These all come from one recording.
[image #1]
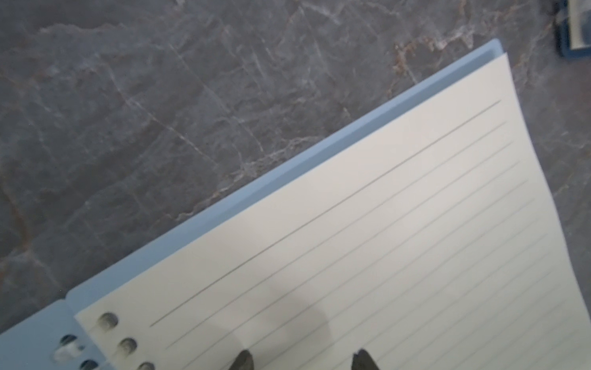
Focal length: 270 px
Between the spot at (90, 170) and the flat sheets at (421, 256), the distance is twelve centimetres.
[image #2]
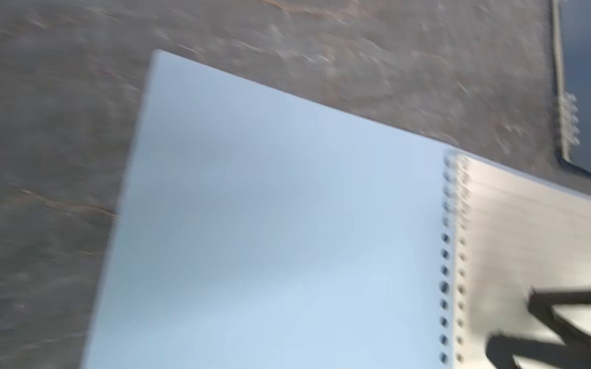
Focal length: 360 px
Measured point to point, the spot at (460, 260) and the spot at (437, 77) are twelve centimetres apart.
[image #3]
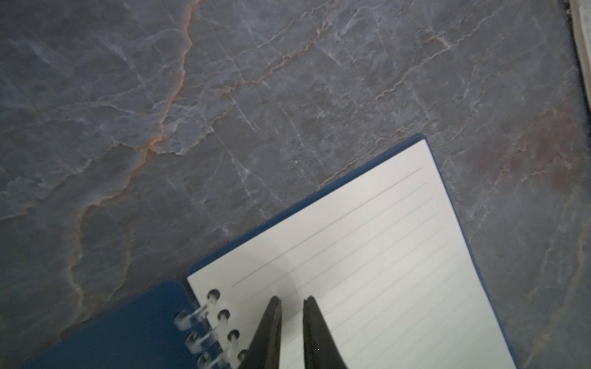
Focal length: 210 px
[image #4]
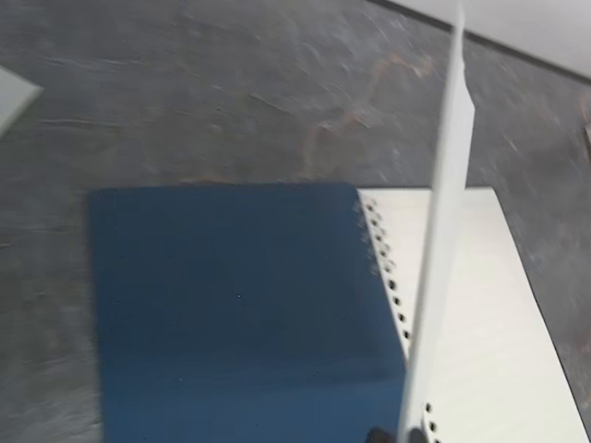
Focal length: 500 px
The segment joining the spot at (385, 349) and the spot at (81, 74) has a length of twenty-one centimetres.
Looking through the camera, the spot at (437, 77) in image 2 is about twenty-four centimetres away.
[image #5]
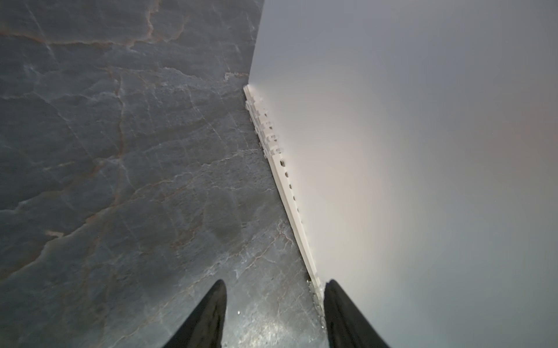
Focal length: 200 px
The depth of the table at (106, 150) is eleven centimetres.
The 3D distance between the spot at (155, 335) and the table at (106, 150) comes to ten centimetres.
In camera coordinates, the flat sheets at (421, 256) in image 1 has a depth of eleven centimetres.
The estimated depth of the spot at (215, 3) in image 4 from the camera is thirty-two centimetres.
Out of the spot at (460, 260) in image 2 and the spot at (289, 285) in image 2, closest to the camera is the spot at (289, 285) in image 2.
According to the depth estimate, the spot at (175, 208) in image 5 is twelve centimetres from the camera.
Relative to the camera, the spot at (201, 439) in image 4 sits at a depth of twenty-three centimetres.
